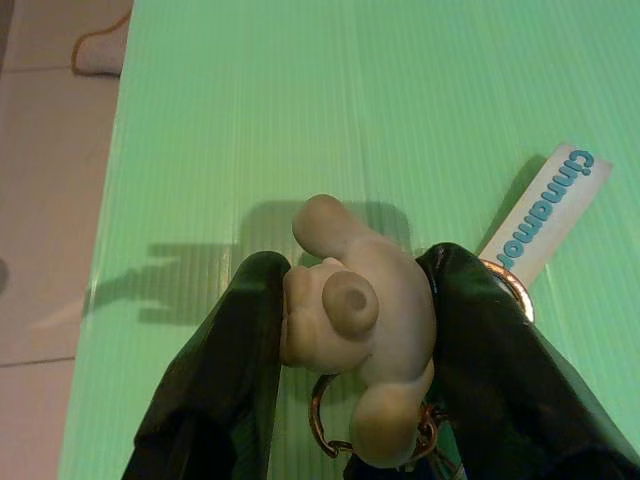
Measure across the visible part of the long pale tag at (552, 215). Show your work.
True size ≈ 1.6 cm
Endpoints: (523, 195), (570, 228)
Size in pixels = sqrt((570 - 523)^2 + (228 - 195)^2) = 57 px
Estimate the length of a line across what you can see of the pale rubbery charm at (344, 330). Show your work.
True size ≈ 3.2 cm
Endpoints: (283, 327), (435, 335)
Size in pixels = sqrt((435 - 283)^2 + (335 - 327)^2) = 152 px
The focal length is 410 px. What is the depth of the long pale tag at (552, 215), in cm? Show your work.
Depth = focal length * true size / size in pixels = 410 * 1.6 / 57 = 11.5 cm
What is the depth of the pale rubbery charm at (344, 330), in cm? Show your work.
Depth = focal length * true size / size in pixels = 410 * 3.2 / 152 = 8.6 cm
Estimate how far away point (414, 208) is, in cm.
12.5
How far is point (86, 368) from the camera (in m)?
0.110
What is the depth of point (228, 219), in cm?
12.6
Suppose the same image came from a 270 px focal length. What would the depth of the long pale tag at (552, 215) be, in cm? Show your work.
Depth = focal length * true size / size in pixels = 270 * 1.6 / 57 = 7.6 cm
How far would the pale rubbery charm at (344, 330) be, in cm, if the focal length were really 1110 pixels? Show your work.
Depth = focal length * true size / size in pixels = 1110 * 3.2 / 152 = 23.4 cm
